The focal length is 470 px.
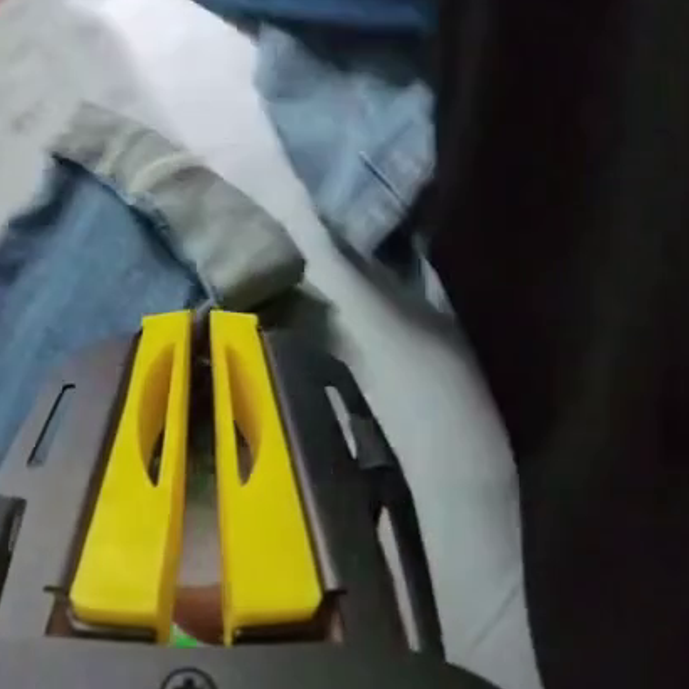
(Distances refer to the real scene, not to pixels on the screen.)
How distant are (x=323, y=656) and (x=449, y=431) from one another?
0.146 meters

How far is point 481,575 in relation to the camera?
0.569 feet

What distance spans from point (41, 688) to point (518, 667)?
18.2 centimetres

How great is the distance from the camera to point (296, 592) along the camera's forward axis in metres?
0.064

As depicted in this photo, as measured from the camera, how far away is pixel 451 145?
12.2cm

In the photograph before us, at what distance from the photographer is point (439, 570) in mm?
176

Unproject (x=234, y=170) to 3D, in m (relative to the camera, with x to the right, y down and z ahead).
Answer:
(-0.058, -0.098, 0.251)

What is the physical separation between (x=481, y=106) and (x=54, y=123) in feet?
1.153

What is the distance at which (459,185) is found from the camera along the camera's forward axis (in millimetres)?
122

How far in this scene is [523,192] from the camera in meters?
0.106

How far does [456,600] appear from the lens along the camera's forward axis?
172 mm

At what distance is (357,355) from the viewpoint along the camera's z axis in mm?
206

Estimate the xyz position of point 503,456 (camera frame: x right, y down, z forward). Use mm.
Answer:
(64, 42, 185)

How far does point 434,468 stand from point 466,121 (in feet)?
0.413

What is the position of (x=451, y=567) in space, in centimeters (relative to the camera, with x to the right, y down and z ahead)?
(4.5, 8.4, 17.6)

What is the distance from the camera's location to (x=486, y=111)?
10.5 cm
